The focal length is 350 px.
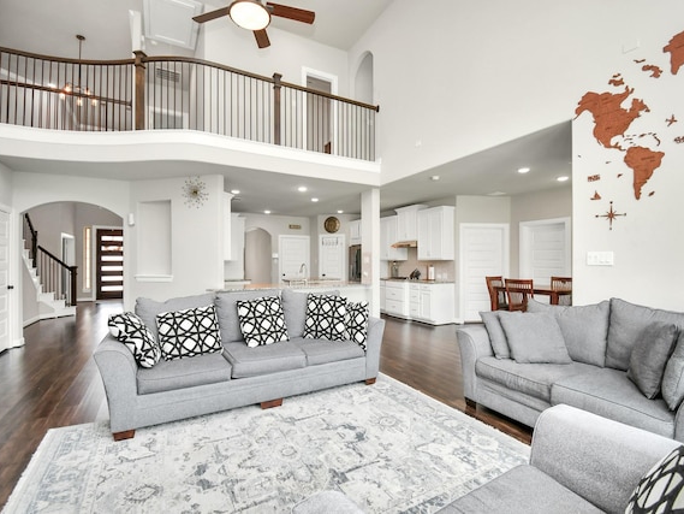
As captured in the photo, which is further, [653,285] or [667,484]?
[653,285]

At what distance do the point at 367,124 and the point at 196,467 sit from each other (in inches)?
226

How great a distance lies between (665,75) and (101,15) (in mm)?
7966

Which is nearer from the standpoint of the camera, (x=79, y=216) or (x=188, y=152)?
(x=188, y=152)

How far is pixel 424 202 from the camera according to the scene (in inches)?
304

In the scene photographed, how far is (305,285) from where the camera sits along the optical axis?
19.1 ft

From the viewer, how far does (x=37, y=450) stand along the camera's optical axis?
243 centimetres

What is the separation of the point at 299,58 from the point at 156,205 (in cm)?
382

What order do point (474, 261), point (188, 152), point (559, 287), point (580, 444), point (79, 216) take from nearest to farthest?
point (580, 444)
point (188, 152)
point (559, 287)
point (474, 261)
point (79, 216)

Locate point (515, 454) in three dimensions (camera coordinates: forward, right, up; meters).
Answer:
(2.26, 1.14, -1.29)

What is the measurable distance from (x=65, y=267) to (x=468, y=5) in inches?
392

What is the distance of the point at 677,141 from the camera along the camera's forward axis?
2.54 meters

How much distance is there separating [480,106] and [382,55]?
2.72m

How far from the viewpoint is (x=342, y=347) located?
3444 mm

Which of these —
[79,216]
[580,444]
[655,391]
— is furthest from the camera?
[79,216]

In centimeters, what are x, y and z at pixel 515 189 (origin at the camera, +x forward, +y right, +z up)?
(627, 316, 123)

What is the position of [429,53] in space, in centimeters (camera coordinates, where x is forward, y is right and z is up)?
(490, 124, 286)

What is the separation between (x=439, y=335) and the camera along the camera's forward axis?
5.87 meters

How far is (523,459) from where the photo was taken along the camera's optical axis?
218cm

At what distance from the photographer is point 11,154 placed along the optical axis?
4.53 metres

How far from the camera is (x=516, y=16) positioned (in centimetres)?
369

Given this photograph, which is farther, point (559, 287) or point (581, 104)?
point (559, 287)

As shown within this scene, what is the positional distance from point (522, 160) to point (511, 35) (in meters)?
1.45
